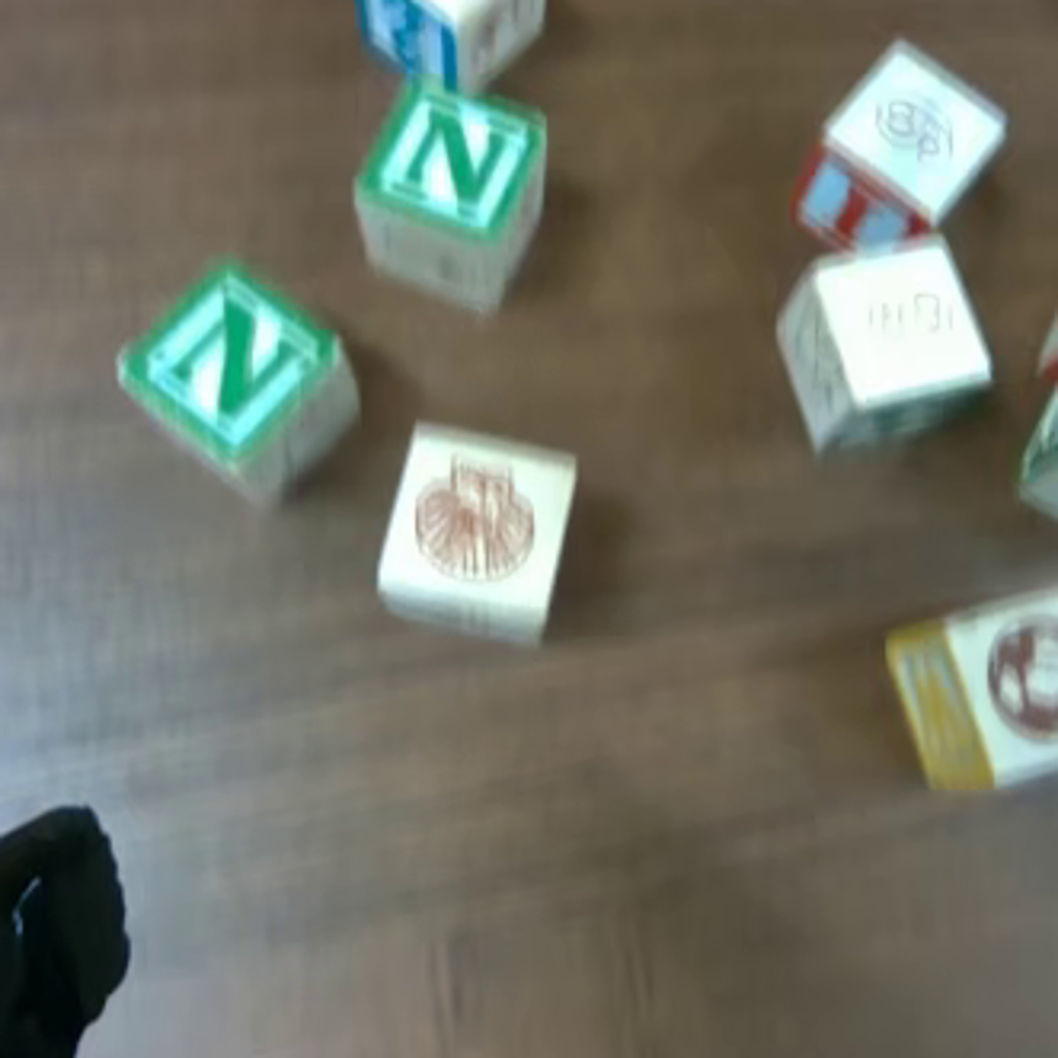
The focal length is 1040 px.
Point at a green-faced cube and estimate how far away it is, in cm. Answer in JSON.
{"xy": [238, 372], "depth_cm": 18.6}
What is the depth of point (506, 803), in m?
0.200
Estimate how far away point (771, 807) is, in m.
0.205
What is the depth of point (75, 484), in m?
0.208
